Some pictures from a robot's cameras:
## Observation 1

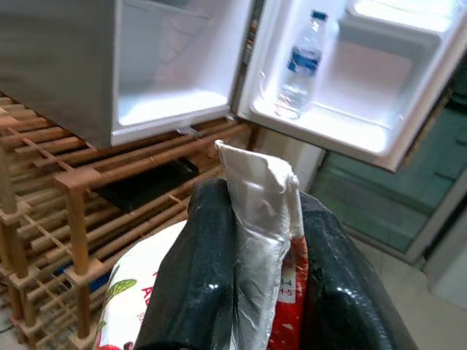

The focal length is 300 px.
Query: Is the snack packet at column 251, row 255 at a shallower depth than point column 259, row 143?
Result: Yes
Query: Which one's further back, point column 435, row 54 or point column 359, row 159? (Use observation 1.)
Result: Point column 359, row 159
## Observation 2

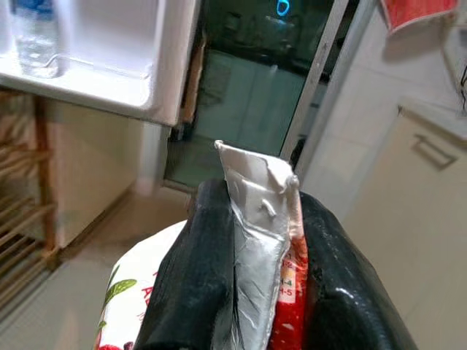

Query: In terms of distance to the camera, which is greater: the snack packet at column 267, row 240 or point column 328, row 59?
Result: Point column 328, row 59
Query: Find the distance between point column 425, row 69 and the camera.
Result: 95.1 cm
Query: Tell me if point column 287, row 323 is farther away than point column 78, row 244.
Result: No
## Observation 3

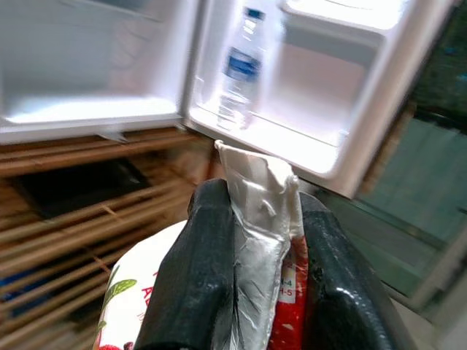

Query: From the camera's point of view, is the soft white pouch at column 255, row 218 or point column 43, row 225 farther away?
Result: Point column 43, row 225
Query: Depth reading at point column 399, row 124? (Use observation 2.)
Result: 103.1 cm
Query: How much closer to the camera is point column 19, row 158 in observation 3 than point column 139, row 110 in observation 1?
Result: 9.4 cm
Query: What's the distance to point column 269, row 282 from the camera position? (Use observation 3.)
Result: 6.4 cm
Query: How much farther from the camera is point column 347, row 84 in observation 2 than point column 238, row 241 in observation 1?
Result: 97.1 cm
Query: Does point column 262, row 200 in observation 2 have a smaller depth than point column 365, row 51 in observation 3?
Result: Yes
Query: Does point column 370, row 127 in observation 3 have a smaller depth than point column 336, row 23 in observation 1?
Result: Yes
